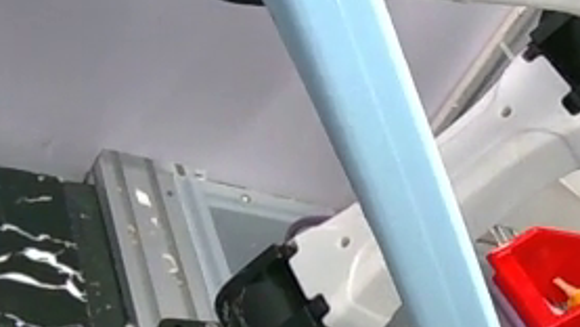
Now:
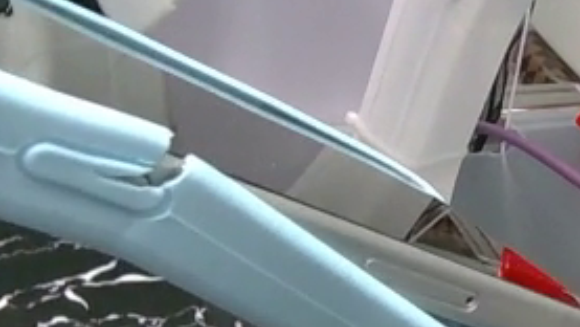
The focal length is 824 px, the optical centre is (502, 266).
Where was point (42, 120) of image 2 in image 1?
moved
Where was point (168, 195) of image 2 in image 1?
moved
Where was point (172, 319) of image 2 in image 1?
out of view
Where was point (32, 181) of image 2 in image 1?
moved
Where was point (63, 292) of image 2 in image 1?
out of view
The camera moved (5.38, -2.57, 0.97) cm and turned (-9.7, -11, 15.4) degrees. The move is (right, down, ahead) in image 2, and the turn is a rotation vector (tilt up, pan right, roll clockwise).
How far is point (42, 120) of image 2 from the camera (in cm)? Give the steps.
Same point in image 1: it moved, so can't triangulate
Depth by eye: about 8.3 cm
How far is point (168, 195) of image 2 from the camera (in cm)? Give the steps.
Same point in image 1: it moved, so can't triangulate
Depth by eye: about 9.0 cm
